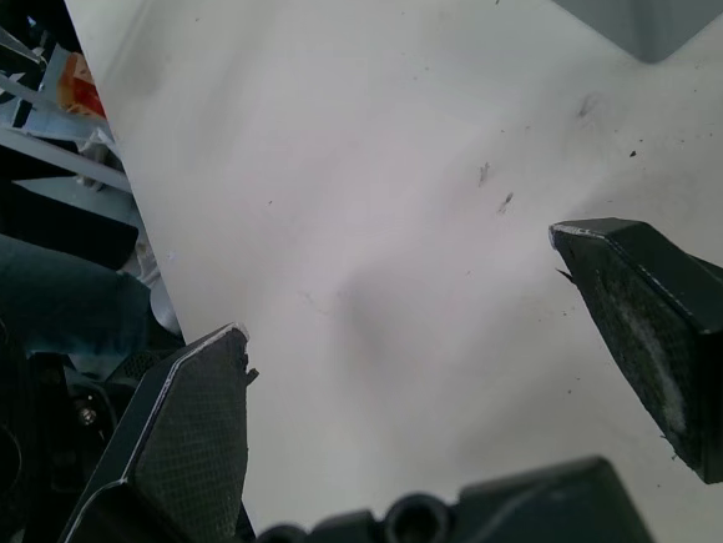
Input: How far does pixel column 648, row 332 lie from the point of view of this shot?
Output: About 7.2 centimetres
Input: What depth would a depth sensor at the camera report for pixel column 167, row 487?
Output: About 6.7 centimetres
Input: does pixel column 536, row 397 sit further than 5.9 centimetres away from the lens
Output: Yes
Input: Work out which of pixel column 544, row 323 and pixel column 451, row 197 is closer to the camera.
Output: Pixel column 544, row 323
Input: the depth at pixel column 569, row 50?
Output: About 13.3 centimetres
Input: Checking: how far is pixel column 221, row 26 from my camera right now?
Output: About 20.9 centimetres
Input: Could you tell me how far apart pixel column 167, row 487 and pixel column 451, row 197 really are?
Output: About 9.7 centimetres
